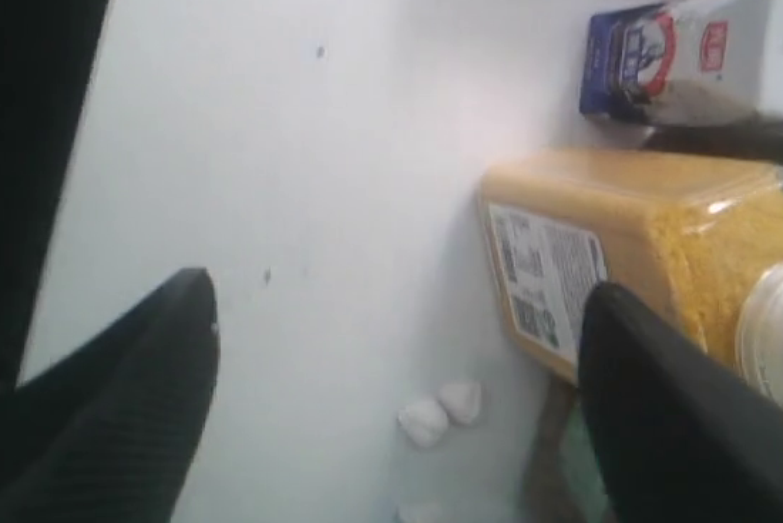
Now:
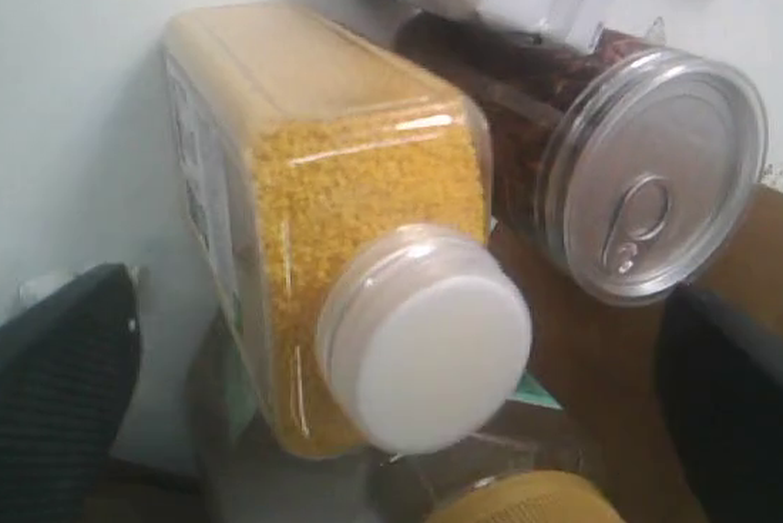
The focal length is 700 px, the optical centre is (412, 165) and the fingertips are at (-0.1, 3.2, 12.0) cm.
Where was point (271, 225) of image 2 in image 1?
[680, 281]
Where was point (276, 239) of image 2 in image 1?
[686, 290]
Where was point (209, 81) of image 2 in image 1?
[571, 202]
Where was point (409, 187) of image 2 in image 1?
[765, 239]
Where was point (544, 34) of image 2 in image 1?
out of view
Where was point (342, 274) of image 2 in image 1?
[742, 308]
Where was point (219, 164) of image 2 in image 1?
[594, 259]
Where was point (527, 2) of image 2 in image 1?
out of view
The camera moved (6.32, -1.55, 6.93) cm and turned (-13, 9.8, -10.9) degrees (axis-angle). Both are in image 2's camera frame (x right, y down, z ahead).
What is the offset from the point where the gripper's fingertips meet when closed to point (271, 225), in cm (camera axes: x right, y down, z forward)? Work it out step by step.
In image 1: (680, 281)
Lens distortion: small
Corrected for the turn = (680, 281) rotated by (13, -9.8, 10.9) degrees = (537, 154)
Shift in x = 537 - 271 = 266 px
Pixels from centre = 537 - 412 = 125 px
Depth = (focal length × move right - pixels from centre × move ahead) / shift = (700 × 6.32 - 125 × 6.93) / 266 = (4424 - 866.25) / 266 = 3557.75 / 266 = 13.4 cm
Right of the camera = (x - centre x) × depth / focal length = (271 - 412) × 13.4 / 700 = -2.7 cm
Down from the camera = (y - centre y) × depth / focal length = (225 - 165) × 13.4 / 700 = 1.1 cm
Offset = (right, down, depth) - fingertips = (-2.7, 1.1, 13.4) - (-0.1, 3.2, 12.0) = (-2.6, -2.1, 1.4) cm
Between the fingers? no
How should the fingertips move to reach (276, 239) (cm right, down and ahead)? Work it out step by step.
In image 1: (686, 290)
Lens distortion: small
Corrected for the turn = (686, 290) rotated by (13, -9.8, 10.9) degrees = (540, 164)
Shift in x = 540 - 276 = 264 px
Pixels from centre = 540 - 412 = 128 px
Depth = (focal length × move right - pixels from centre × move ahead) / shift = (700 × 6.32 - 128 × 6.93) / 264 = (4424 - 887.04) / 264 = 3536.96 / 264 = 13.4 cm
Right of the camera = (x - centre x) × depth / focal length = (276 - 412) × 13.4 / 700 = -2.6 cm
Down from the camera = (y - centre y) × depth / focal length = (239 - 165) × 13.4 / 700 = 1.4 cm
Offset = (right, down, depth) - fingertips = (-2.6, 1.4, 13.4) - (-0.1, 3.2, 12.0) = (-2.5, -1.8, 1.4) cm
Between the fingers? no
